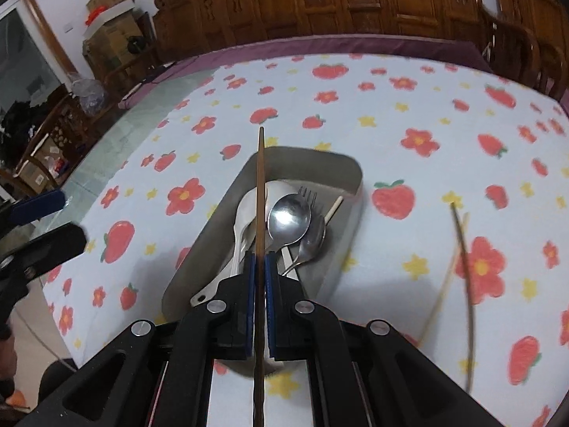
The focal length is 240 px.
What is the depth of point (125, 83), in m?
1.437
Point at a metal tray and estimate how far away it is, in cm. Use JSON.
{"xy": [334, 175], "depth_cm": 24.5}
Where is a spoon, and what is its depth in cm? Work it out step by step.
Position in the image: (290, 215)
Endpoints: (289, 194), (289, 244)
Apparent size = 244 − 194 = 50 px
Real size ≈ 4.8 cm
Distance = focal length × real size / apparent size = 240 × 4.8 / 50 = 23.0 cm
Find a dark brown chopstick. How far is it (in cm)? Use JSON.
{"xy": [260, 253], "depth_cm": 12.4}
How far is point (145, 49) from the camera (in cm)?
140.0
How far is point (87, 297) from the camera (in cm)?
28.7
